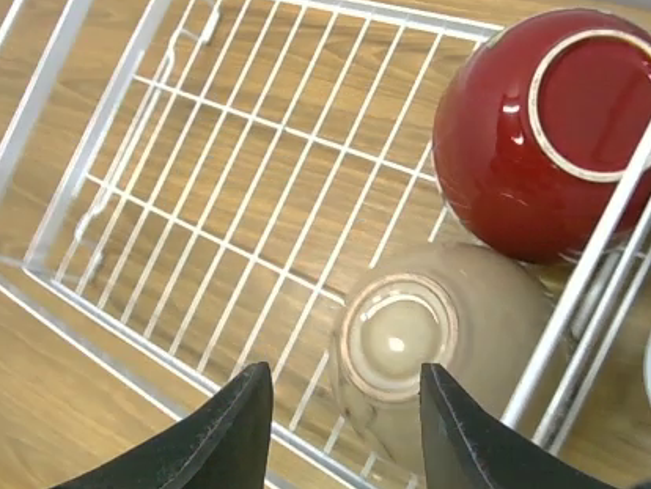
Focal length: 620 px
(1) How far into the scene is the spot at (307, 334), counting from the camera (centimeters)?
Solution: 41.5
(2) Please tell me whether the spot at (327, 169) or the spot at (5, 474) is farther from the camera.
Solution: spot at (5, 474)
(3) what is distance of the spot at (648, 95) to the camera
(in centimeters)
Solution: 23.3
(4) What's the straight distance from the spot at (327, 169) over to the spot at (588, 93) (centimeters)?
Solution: 22.9
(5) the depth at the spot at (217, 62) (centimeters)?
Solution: 52.0
